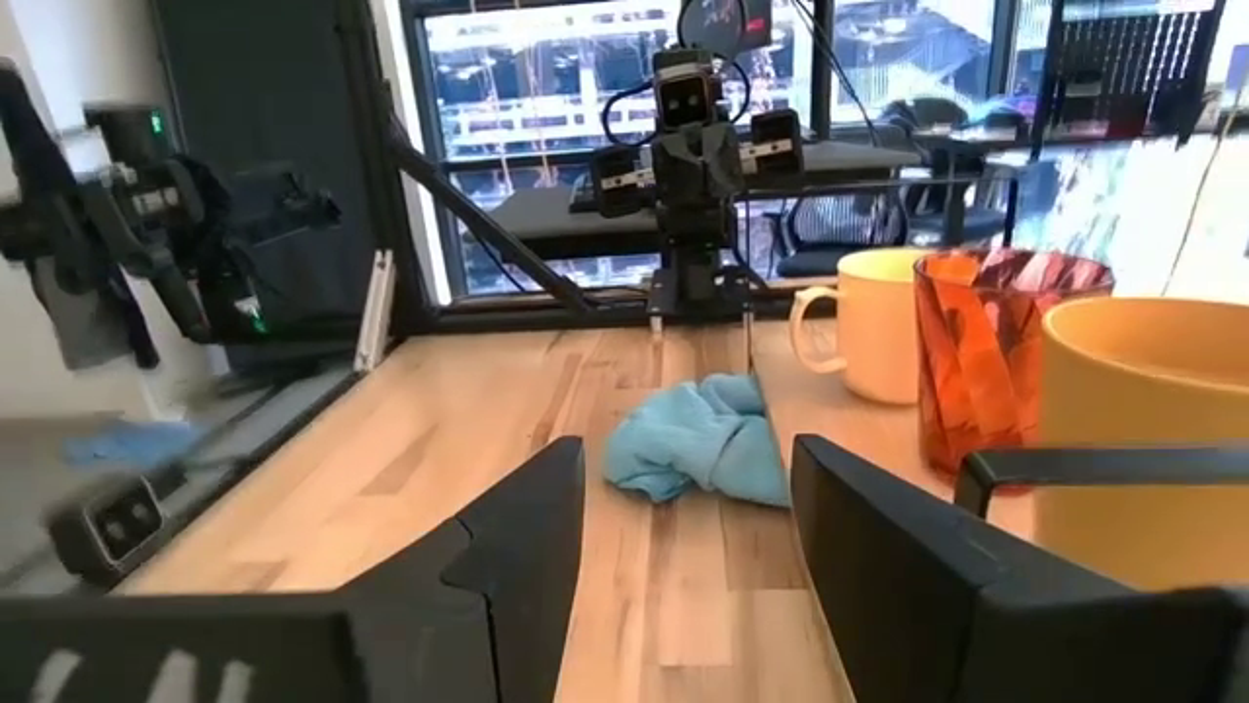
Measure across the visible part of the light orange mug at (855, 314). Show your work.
True size ≈ 10.1 cm
Opposite edges: (851, 389), (860, 252)
Size in the image = √((860 - 851)² + (389 - 252)²) = 137 px
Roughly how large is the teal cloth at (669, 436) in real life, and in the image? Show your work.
True size ≈ 11.2 cm
Opposite edges: (611, 434), (772, 441)
Size in the image = √((772 - 611)² + (441 - 434)²) = 161 px
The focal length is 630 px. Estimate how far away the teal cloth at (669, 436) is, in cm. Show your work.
Depth = focal length × true size / size in the image = 630 × 11.2 / 161 = 43.8 cm
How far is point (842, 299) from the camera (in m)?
0.444
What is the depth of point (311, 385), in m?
0.653
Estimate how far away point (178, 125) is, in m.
2.776
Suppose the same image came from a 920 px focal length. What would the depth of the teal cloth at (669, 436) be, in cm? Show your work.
Depth = focal length × true size / size in the image = 920 × 11.2 / 161 = 64.0 cm
